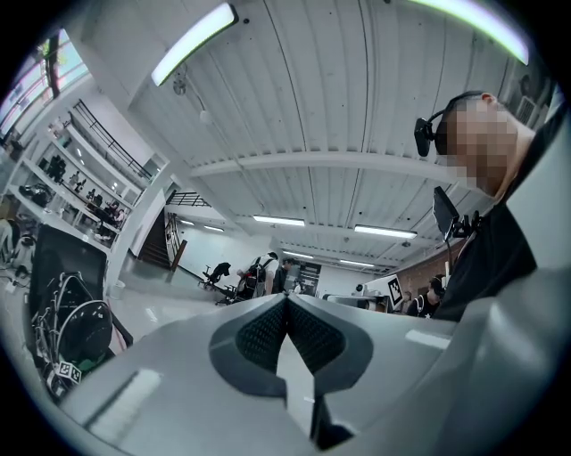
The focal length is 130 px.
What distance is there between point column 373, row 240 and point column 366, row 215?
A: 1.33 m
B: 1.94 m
A: 1.33 m
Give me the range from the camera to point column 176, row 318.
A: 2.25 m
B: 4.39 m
A: 2.25 m
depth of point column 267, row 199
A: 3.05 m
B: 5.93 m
A: 3.05 m
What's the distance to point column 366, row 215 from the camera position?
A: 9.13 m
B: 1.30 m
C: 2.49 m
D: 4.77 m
C: 2.49 m
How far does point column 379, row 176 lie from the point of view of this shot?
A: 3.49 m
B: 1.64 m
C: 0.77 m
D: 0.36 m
B: 1.64 m
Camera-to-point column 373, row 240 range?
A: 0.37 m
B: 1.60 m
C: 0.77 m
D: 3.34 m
D: 3.34 m
